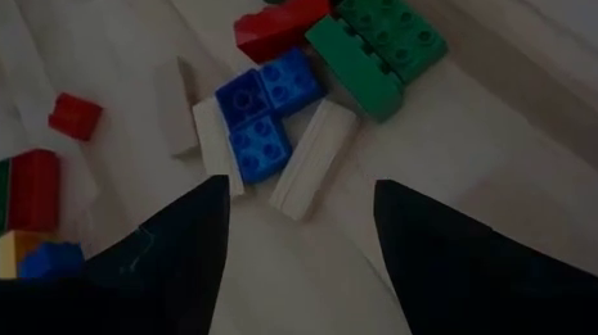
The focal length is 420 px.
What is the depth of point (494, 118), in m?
0.23
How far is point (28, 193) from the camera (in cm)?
33.2
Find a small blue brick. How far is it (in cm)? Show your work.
Pixel: (261, 149)
Opposite edges: (250, 122), (272, 175)
Size in the image = √((272 − 250)² + (175 − 122)²) = 57 px
Actual size ≈ 3.5 cm
Depth = focal length × actual size / size in the image = 420 × 3.5 / 57 = 25.8 cm
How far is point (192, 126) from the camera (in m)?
0.29
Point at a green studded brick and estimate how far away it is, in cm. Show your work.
Pixel: (364, 73)
Opposite edges: (320, 20), (396, 111)
Size in the image = √((396 − 320)² + (111 − 20)²) = 119 px
Actual size ≈ 6.9 cm
Depth = focal length × actual size / size in the image = 420 × 6.9 / 119 = 24.4 cm
